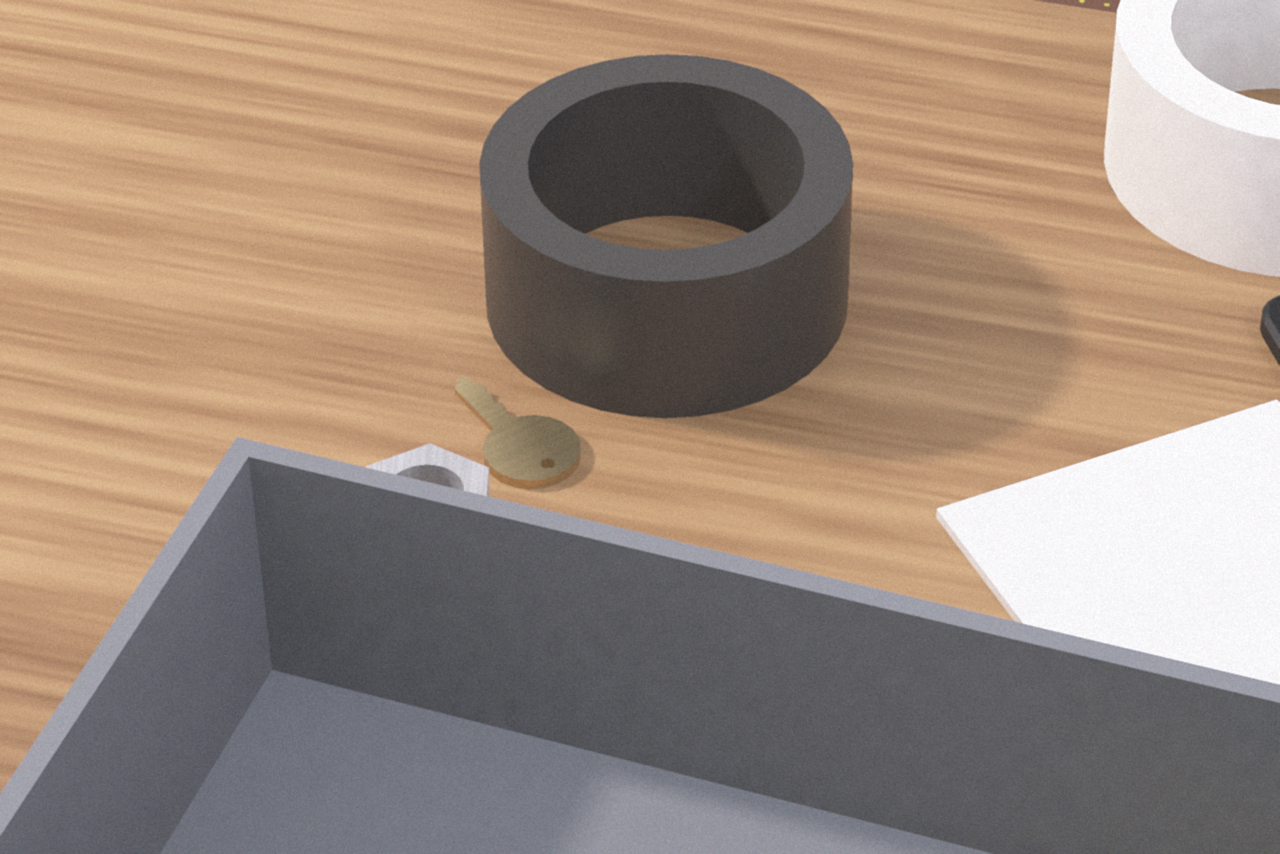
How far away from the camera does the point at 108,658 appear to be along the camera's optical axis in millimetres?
804

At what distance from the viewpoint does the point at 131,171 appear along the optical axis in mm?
1062

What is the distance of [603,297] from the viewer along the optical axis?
0.952 metres

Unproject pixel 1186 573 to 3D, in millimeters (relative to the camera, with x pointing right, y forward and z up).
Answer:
(141, 924, -38)

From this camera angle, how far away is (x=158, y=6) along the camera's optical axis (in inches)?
44.33

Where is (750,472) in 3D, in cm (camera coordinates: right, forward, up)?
(3.0, 96.0, -1.2)

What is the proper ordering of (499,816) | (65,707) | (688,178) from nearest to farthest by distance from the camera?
1. (65,707)
2. (499,816)
3. (688,178)

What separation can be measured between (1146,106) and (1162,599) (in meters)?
0.166

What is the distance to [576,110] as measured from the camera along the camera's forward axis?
1007 millimetres

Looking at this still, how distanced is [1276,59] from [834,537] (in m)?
0.243

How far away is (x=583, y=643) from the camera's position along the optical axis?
85.6 centimetres

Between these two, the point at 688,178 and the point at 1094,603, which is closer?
the point at 1094,603

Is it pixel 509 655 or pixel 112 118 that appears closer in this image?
pixel 509 655

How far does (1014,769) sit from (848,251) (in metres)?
0.206

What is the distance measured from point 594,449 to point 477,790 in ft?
0.427

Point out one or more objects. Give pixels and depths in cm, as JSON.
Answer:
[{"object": "key", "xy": [521, 442], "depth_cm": 96.5}, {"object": "tile", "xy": [1146, 545], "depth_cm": 93.2}]

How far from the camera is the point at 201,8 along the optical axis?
1.125m

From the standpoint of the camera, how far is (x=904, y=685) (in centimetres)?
82.7
